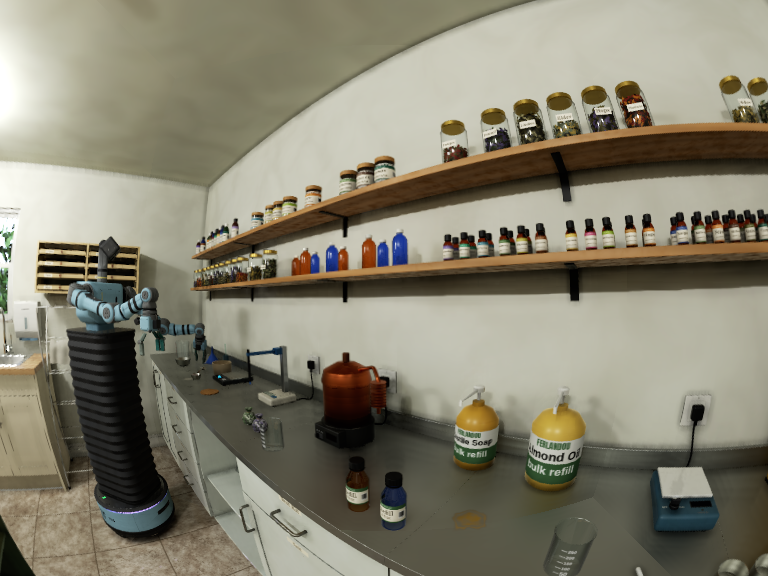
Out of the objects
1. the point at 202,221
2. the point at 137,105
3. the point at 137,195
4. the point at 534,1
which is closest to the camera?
the point at 534,1

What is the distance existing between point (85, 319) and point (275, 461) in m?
1.24

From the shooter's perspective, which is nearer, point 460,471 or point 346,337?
point 460,471

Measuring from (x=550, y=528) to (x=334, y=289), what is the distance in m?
1.14

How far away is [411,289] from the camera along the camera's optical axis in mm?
1054

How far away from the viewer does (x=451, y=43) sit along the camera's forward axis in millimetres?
938

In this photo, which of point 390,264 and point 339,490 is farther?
point 390,264

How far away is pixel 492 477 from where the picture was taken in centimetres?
67.1

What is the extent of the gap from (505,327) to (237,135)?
6.426 ft

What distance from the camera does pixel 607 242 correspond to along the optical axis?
0.54 meters

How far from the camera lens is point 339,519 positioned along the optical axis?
527 millimetres

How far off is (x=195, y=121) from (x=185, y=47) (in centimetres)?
67.5

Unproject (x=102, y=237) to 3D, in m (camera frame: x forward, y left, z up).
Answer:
(1.794, 2.336, 0.419)

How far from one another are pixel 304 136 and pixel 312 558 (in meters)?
1.82

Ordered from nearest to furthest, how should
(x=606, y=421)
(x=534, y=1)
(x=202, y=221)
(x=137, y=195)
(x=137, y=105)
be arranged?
(x=606, y=421)
(x=534, y=1)
(x=137, y=105)
(x=137, y=195)
(x=202, y=221)

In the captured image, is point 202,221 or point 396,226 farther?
point 202,221

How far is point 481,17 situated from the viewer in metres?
0.84

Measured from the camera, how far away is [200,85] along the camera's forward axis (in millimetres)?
1152

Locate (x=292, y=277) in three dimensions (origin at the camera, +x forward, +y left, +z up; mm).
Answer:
(1223, 372, 43)

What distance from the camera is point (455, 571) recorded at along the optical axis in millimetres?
363

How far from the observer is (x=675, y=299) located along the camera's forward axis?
0.53 metres

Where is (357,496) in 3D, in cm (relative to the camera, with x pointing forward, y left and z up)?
(55.5, 5.6, -44.4)

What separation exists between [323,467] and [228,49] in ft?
5.39
